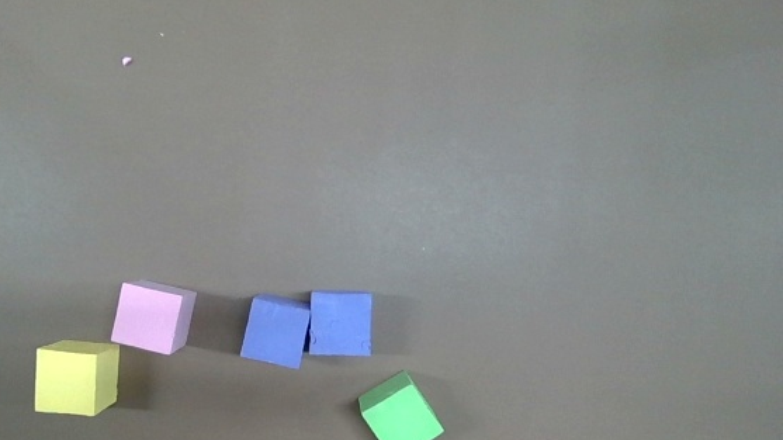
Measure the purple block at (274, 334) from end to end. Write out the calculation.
Real size: about 6.3 cm
Edges: (269, 361), (283, 298)
Size in pixels = sqrt((283 - 269)^2 + (361 - 298)^2) = 65 px
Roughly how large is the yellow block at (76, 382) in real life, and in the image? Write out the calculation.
Real size: about 7.2 cm
Edges: (74, 413), (79, 341)
Size in pixels = sqrt((79 - 74)^2 + (413 - 341)^2) = 72 px
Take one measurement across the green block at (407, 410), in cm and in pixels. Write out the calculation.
Real size: about 5.9 cm
Edges: (374, 432), (425, 399)
Size in pixels = sqrt((425 - 374)^2 + (432 - 399)^2) = 61 px
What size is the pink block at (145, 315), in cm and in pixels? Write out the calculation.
Real size: about 7.2 cm
Edges: (116, 309), (189, 325)
Size in pixels = sqrt((189 - 116)^2 + (325 - 309)^2) = 75 px
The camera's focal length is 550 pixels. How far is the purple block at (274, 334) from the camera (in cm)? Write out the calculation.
Depth = focal length * real size / size in pixels = 550 * 6.3 / 65 = 53.3 cm
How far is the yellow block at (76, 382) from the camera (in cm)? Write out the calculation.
Depth = focal length * real size / size in pixels = 550 * 7.2 / 72 = 55.0 cm
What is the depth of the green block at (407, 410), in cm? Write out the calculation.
Depth = focal length * real size / size in pixels = 550 * 5.9 / 61 = 53.2 cm
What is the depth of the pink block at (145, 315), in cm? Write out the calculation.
Depth = focal length * real size / size in pixels = 550 * 7.2 / 75 = 52.8 cm
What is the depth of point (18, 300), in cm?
58.6
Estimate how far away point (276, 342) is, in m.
0.528
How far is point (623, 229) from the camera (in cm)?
58.0
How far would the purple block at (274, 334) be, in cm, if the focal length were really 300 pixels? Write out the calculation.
Depth = focal length * real size / size in pixels = 300 * 6.3 / 65 = 29.1 cm
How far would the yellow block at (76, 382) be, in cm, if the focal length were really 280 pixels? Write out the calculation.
Depth = focal length * real size / size in pixels = 280 * 7.2 / 72 = 28.0 cm
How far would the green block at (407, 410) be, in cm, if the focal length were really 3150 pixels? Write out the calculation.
Depth = focal length * real size / size in pixels = 3150 * 5.9 / 61 = 304.7 cm
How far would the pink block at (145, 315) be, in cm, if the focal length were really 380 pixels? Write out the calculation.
Depth = focal length * real size / size in pixels = 380 * 7.2 / 75 = 36.5 cm
